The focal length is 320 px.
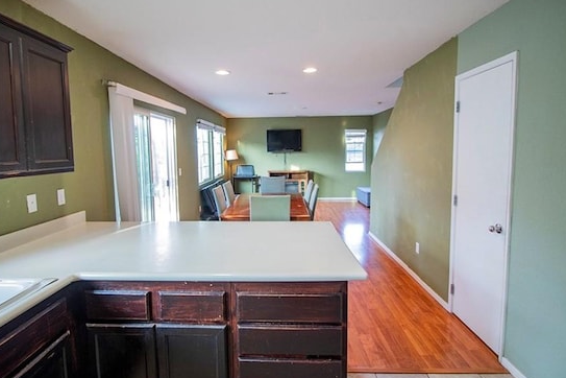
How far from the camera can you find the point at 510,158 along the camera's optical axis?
2061 mm

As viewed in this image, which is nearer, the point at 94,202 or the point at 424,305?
the point at 94,202

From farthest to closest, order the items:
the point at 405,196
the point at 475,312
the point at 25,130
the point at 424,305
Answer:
the point at 405,196, the point at 424,305, the point at 475,312, the point at 25,130

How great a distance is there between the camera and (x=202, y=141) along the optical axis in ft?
21.5

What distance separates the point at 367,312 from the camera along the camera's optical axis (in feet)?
9.35

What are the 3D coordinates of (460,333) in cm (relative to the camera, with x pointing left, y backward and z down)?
(-134, -254, 109)

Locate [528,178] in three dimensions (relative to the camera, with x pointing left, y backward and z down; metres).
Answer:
(-1.41, -1.92, -0.07)

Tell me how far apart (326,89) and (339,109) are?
2.64 m

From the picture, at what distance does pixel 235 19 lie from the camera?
7.03 ft

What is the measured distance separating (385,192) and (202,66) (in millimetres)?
2921

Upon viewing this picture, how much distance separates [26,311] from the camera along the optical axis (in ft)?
3.83

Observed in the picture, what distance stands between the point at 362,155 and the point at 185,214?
18.6ft

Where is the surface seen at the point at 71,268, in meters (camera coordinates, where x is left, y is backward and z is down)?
(0.99, -1.47, 0.37)

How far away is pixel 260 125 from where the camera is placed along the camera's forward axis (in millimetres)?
8954

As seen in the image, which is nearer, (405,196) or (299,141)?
(405,196)

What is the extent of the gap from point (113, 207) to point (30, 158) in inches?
53.7

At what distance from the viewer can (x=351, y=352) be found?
230cm

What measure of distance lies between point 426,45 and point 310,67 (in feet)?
3.79

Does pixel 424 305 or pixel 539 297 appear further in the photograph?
pixel 424 305

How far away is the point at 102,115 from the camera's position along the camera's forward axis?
262 cm

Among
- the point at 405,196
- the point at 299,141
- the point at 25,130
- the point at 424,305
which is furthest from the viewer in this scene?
the point at 299,141

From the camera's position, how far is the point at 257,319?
1.48 m

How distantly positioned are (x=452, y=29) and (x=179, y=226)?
250cm
